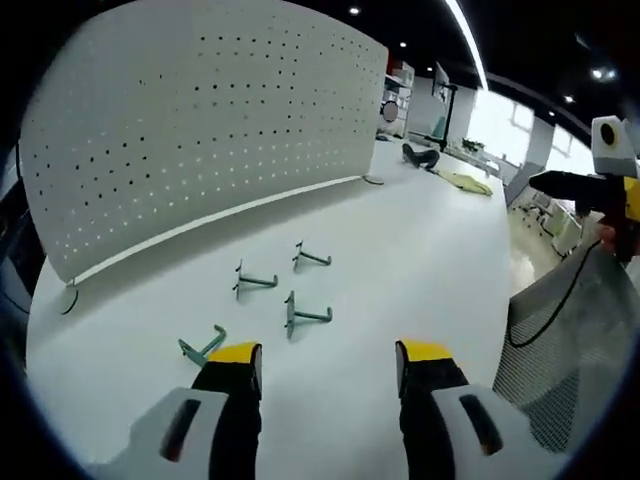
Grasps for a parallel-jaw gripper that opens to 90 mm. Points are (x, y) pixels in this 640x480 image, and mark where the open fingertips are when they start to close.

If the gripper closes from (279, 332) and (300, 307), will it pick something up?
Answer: No

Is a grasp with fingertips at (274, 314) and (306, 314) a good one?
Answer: Yes

